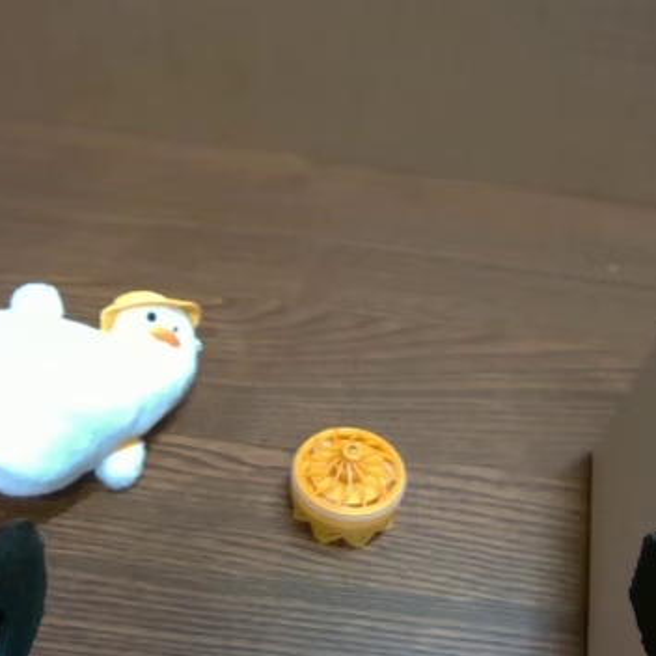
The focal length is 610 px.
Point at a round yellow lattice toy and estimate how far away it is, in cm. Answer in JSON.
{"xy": [347, 468], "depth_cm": 27.3}
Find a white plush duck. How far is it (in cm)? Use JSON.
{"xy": [36, 394], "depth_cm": 23.5}
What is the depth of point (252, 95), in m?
0.56
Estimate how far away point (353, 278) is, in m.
0.44
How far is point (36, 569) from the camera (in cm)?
9.4
